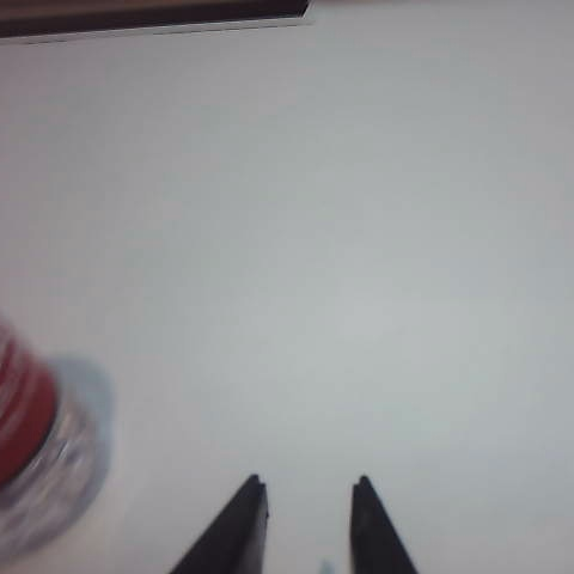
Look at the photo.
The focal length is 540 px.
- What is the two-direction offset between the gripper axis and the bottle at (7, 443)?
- Go 0.091 m left and 0.036 m down.
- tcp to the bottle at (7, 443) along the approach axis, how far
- I'd say 0.043 m.
